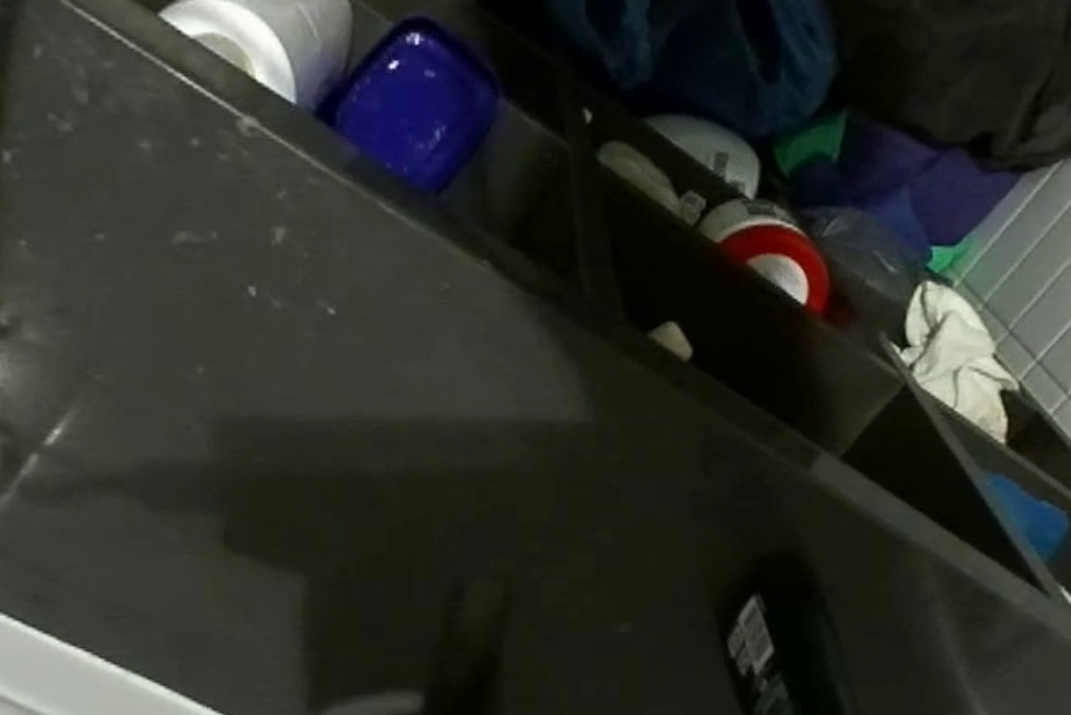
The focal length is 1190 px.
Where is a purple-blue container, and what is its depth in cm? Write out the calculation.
Pixel: (414, 103)
Endpoints: (364, 61), (477, 146)
Size in the image = sqrt((477 - 364)**2 + (146 - 61)**2) = 141 px
Physical size ~ 7.0 cm
Depth = focal length * physical size / size in the image = 1190 * 7.0 / 141 = 59.1 cm
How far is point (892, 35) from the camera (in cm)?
118.5
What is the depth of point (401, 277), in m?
0.380
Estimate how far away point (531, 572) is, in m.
0.441
